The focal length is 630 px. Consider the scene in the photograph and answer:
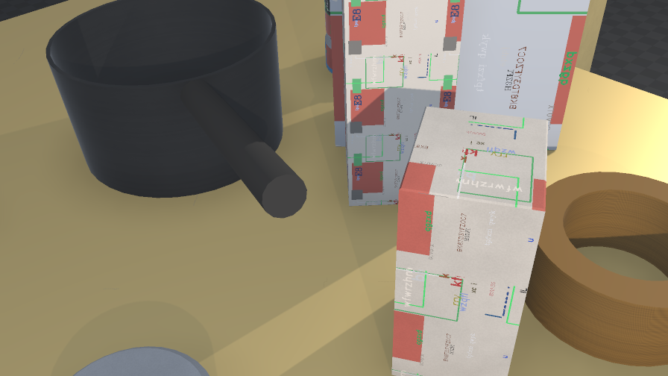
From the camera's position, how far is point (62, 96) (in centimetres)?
45.7

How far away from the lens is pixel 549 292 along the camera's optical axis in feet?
1.156

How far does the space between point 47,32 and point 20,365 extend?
47.3 centimetres

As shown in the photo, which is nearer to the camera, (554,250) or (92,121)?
(554,250)

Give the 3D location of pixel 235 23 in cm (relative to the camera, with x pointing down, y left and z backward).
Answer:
(-14.2, 8.5, -54.6)

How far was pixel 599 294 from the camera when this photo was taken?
0.324 metres

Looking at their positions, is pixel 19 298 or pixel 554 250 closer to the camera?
pixel 554 250

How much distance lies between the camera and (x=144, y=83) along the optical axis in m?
0.578

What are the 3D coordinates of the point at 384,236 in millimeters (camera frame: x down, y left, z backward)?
(33, -34, -432)

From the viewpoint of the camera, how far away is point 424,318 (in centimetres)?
30.9

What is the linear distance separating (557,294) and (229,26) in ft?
1.173

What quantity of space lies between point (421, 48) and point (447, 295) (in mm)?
160

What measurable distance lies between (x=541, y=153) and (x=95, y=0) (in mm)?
672

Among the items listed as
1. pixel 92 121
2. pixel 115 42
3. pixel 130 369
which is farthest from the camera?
pixel 115 42

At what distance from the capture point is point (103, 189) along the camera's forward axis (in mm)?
483

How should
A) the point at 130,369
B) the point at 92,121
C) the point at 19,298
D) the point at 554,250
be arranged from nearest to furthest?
the point at 130,369 → the point at 554,250 → the point at 19,298 → the point at 92,121

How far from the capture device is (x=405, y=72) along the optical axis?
390mm

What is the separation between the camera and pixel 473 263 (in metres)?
0.278

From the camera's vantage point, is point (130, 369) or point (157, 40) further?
point (157, 40)

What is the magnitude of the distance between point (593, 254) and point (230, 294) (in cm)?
23.5

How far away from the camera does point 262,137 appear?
488 mm

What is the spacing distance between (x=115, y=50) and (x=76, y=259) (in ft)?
0.677

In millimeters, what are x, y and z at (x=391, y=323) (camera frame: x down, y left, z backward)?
(80, -34, -373)
